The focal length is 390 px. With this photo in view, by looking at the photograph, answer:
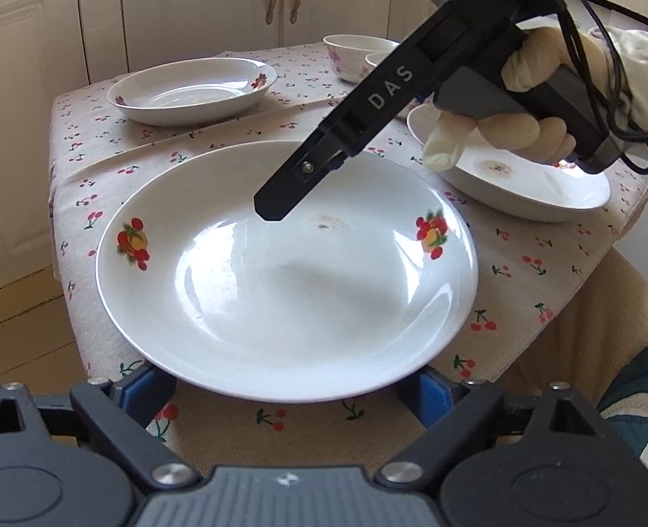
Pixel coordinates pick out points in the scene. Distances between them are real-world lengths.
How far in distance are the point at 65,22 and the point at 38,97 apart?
0.534 ft

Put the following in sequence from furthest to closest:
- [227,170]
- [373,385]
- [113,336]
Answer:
[227,170], [113,336], [373,385]

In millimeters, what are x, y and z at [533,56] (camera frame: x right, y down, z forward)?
(99, -95, 144)

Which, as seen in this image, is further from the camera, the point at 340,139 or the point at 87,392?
the point at 340,139

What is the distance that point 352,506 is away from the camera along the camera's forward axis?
2.05 inches

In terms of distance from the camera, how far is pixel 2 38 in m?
0.450

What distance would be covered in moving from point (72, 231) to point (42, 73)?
611mm

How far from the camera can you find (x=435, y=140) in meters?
0.189

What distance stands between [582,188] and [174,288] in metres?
0.326

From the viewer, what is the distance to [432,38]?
0.122 m

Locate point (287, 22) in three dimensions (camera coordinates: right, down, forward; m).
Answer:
(-0.077, -0.595, 0.833)

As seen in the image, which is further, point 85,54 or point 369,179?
point 85,54

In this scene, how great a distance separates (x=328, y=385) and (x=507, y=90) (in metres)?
0.155

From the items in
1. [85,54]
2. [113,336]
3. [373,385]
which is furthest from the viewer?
[85,54]

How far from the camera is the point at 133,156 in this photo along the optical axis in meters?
0.293

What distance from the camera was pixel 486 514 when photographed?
0.154 ft

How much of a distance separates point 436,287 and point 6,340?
1020 millimetres

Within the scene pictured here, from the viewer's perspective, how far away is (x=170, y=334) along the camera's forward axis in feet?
0.502

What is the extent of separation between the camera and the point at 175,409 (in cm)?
14.1

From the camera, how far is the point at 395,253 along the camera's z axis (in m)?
0.213

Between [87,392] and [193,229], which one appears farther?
[193,229]

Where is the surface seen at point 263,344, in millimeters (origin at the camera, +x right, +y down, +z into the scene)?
(-26, 35, 166)

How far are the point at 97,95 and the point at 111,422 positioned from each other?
0.501 meters
